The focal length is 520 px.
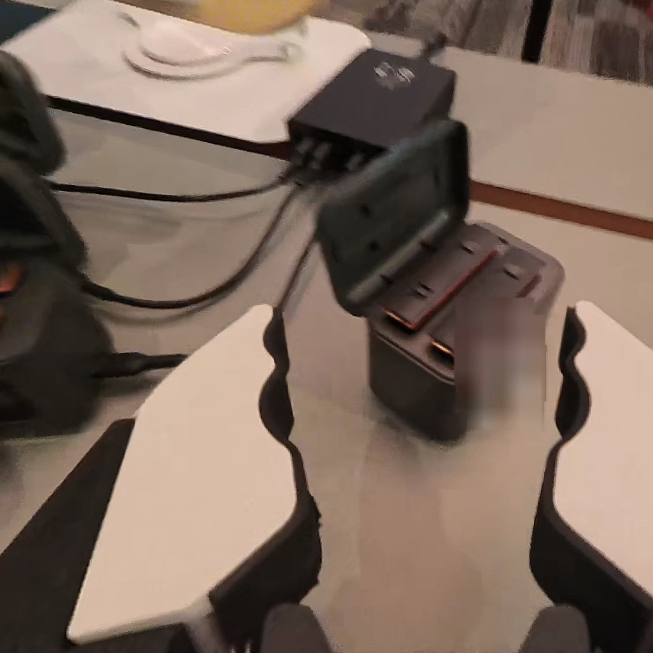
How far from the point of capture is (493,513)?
0.598ft

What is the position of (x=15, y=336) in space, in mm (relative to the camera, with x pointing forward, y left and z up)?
(189, 95, -4)

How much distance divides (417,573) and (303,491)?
0.12 m

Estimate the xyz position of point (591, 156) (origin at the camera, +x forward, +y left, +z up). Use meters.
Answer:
(0.309, -0.174, 0.110)

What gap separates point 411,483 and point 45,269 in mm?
153

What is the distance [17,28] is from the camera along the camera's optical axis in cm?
43.3

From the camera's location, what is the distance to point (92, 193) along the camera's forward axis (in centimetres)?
30.2

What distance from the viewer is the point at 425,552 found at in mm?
178

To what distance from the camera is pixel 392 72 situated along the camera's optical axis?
0.33 m

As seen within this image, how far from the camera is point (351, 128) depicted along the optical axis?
0.958ft

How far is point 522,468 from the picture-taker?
0.627 ft

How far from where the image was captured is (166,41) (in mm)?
390

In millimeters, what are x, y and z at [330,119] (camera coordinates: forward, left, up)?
(299, -8, 116)

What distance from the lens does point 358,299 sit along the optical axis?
18.1 cm
